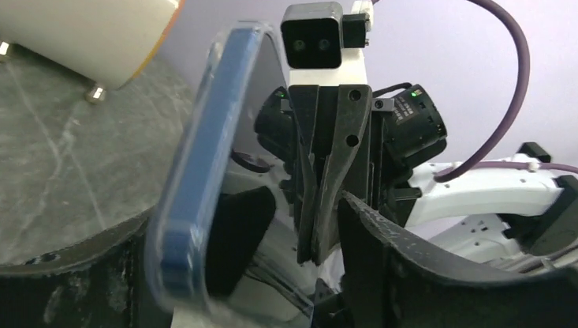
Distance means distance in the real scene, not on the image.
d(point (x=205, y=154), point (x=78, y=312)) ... 38 mm
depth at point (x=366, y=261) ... 100 mm
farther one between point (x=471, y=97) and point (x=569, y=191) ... point (x=471, y=97)
